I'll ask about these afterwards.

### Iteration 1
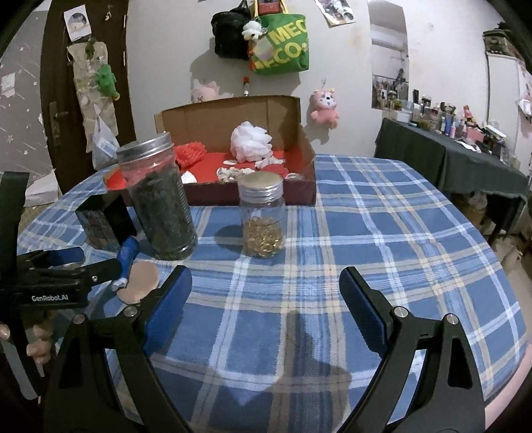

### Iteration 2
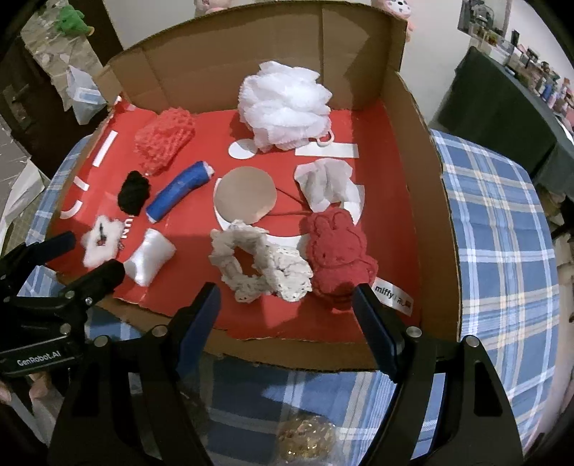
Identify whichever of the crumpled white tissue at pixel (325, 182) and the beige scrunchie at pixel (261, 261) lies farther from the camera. For the crumpled white tissue at pixel (325, 182) versus the beige scrunchie at pixel (261, 261), the deeper object is the crumpled white tissue.
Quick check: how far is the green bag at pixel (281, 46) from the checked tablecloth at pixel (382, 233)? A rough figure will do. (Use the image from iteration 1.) The green bag at pixel (281, 46) and the checked tablecloth at pixel (382, 233) sit about 107 cm from each other.
